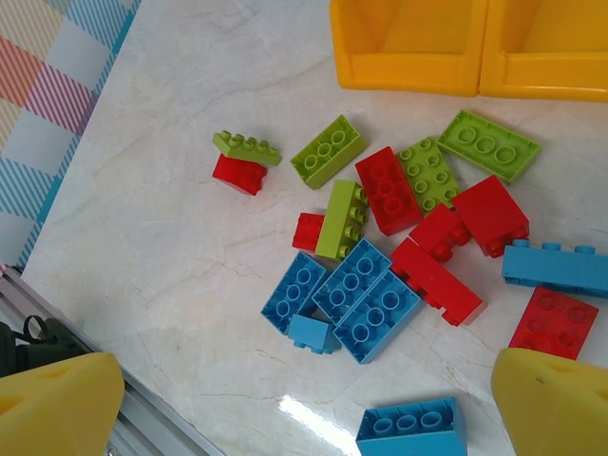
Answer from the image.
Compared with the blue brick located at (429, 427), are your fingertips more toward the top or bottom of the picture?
top
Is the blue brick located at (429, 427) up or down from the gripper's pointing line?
down
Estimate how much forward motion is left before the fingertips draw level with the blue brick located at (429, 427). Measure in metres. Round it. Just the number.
0.08
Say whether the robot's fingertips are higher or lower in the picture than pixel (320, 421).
higher
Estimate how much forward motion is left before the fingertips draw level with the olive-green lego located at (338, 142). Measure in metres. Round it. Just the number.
0.26
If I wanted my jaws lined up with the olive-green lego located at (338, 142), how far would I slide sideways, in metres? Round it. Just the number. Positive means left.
-0.03
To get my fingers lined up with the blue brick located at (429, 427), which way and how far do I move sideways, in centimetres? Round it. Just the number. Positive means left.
-8
